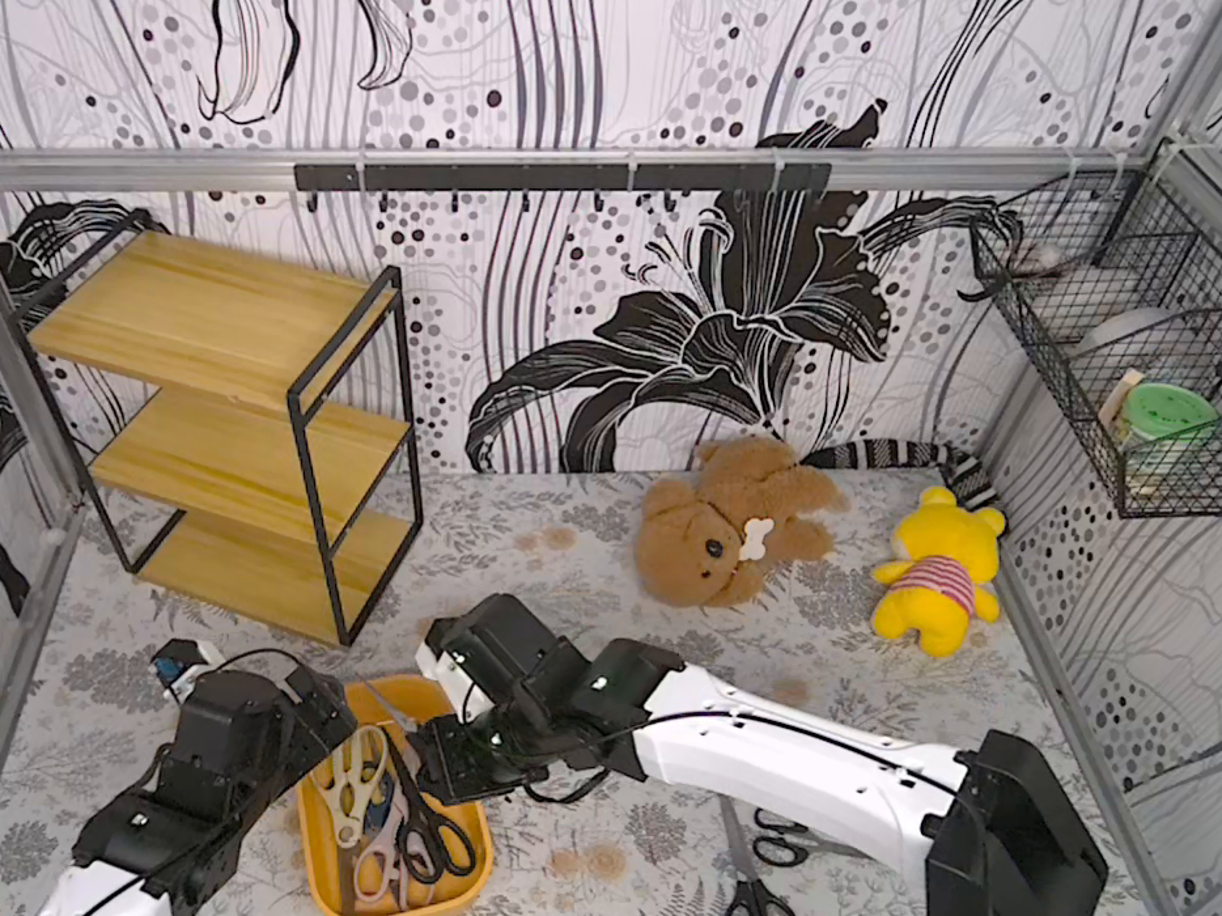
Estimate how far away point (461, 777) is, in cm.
72.7
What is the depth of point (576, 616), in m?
1.098
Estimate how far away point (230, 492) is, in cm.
97.4
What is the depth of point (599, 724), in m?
0.595
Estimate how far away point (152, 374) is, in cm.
83.7
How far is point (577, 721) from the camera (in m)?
0.608
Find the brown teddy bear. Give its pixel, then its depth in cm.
(708, 541), 103.3 cm
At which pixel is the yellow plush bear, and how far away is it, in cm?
(950, 554), 105.1 cm
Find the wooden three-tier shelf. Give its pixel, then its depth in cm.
(225, 406), 81.3 cm
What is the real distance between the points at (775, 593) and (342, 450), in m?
0.524
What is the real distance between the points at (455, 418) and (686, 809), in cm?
55.4
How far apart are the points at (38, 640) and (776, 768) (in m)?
0.891
